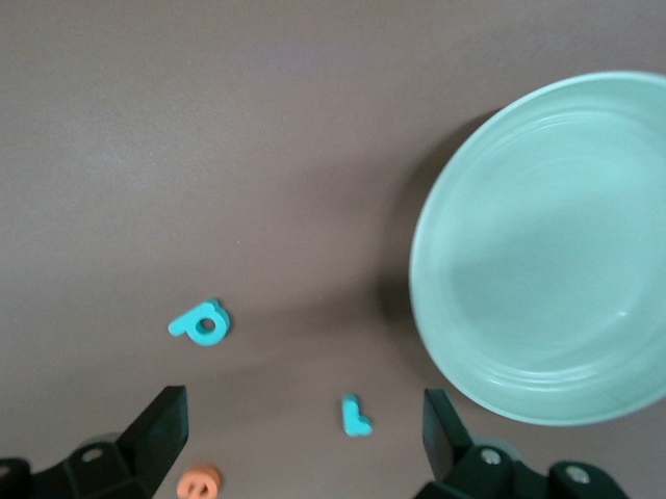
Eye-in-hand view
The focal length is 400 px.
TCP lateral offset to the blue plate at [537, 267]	right 0.132 m
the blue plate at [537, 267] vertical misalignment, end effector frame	up 0.041 m
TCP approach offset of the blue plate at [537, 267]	0.080 m
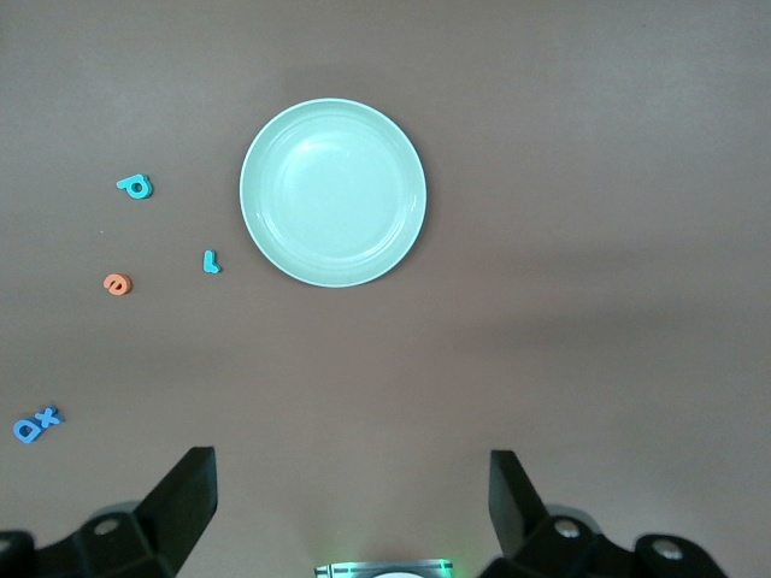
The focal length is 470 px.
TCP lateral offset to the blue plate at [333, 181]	left 0.047 m
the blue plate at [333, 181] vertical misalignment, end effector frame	up 0.139 m
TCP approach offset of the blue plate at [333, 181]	0.369 m
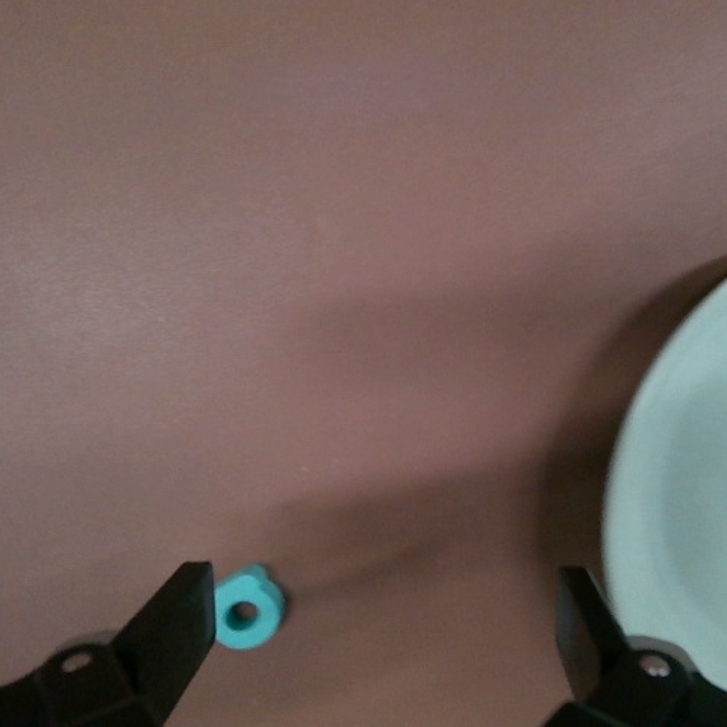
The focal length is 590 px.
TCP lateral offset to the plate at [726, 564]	right 0.118 m
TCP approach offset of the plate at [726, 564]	0.042 m
